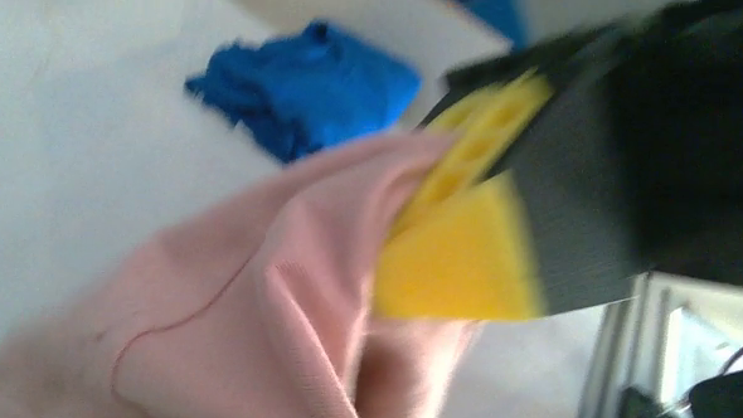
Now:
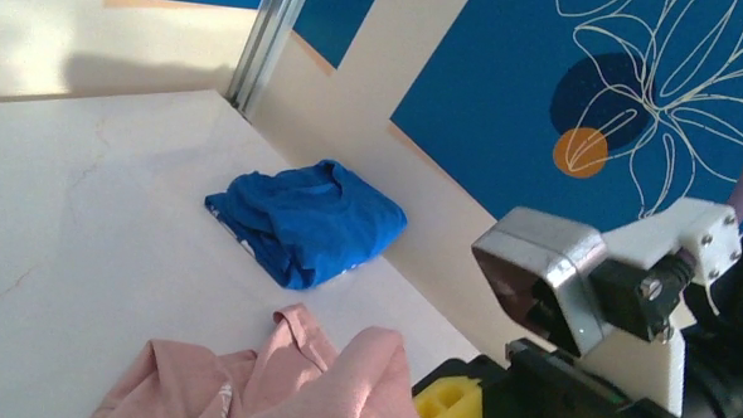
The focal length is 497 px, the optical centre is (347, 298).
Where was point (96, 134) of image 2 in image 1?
[43, 23]
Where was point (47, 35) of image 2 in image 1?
out of view
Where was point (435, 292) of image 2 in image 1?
hidden
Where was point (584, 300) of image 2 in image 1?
moved
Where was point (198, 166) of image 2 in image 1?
[171, 49]
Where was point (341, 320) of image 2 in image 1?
hidden
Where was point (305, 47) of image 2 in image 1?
out of view
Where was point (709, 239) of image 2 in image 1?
moved
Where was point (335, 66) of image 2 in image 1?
out of view
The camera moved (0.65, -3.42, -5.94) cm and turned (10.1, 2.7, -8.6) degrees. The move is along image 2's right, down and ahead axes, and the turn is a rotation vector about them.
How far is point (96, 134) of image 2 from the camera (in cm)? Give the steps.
In image 1: (43, 23)
Lens distortion: small
Corrected for the turn = (43, 23) rotated by (-10.1, -2.7, 8.6) degrees = (74, 82)
Parallax in y = 82 - 134 = -52 px
Pixels from centre = 82 - 298 = -216 px
Depth = (focal length × move down - pixels from centre × move ahead) / parallax = (497 × (-3.42) - (-216) × (-5.94)) / (-52) = (-1699.74 - 1283.04) / (-52) = -2982.78 / (-52) = 57.4 cm
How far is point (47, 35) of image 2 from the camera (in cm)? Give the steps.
In image 1: out of view, so can't triangulate
Depth by eye ≈ 51.7 cm
